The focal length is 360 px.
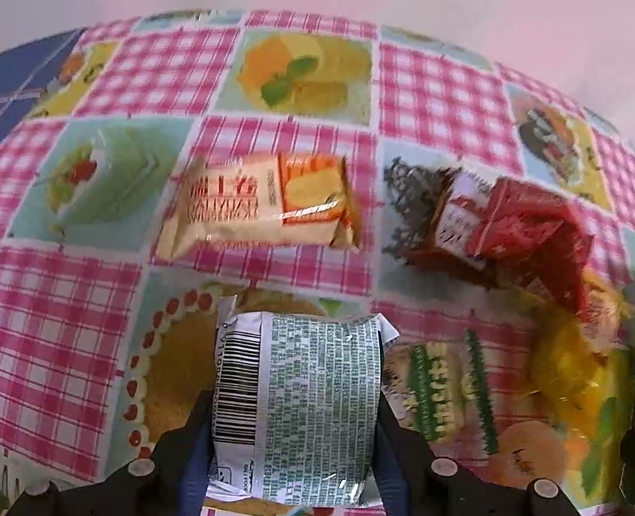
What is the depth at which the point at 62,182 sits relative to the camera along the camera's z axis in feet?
0.662

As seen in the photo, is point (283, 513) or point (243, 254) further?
point (243, 254)

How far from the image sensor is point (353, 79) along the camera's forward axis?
10.45 inches

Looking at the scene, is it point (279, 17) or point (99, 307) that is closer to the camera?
point (99, 307)

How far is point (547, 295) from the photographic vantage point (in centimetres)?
16.7

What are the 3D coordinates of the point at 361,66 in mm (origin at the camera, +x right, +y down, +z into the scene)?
(39, -164, 273)

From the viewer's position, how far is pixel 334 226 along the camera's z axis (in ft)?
0.579

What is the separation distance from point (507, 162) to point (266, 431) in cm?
26.3

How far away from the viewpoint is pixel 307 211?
0.166 metres

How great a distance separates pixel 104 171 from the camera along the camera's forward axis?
20.9 centimetres

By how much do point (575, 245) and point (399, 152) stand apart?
0.433ft

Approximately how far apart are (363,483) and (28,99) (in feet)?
1.362

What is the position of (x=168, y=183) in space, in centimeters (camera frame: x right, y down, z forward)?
(-9.2, -4.9, 20.9)

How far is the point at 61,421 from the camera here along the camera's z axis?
135mm

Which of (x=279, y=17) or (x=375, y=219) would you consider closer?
(x=375, y=219)

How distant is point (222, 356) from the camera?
0.319ft

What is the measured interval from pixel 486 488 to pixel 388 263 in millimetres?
143

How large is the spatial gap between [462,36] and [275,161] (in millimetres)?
286

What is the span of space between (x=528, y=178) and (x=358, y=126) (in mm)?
141

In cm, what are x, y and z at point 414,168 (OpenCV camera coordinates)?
(6.6, -6.2, 23.3)

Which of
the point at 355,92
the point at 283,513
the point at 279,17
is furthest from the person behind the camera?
the point at 279,17

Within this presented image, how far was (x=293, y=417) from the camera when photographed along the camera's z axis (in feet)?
0.305

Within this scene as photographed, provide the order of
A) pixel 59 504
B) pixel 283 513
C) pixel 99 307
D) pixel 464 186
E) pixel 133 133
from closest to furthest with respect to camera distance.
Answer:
pixel 59 504 → pixel 283 513 → pixel 99 307 → pixel 464 186 → pixel 133 133
